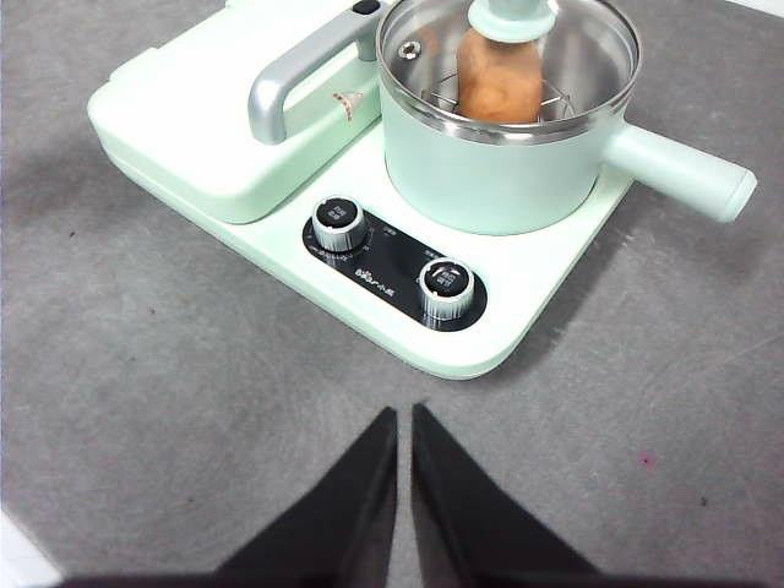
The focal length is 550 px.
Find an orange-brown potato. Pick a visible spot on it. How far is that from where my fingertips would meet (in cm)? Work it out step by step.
Where the fingertips would meet: pixel (406, 424), depth ≈ 12.3 cm
Orange-brown potato: pixel (499, 74), depth ≈ 33.2 cm
Forward = object depth − fingertip depth = 33.2 − 12.3 = 20.9 cm
Right of the fingertips ≈ 5.7 cm
Down from the fingertips ≈ -16.0 cm
Total distance = √(forward² + right² + down²) = √(20.9² + 5.7² + (-16.0)²) = 26.9 cm
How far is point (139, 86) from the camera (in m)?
0.40
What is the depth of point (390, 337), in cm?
32.7
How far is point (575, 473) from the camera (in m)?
0.33
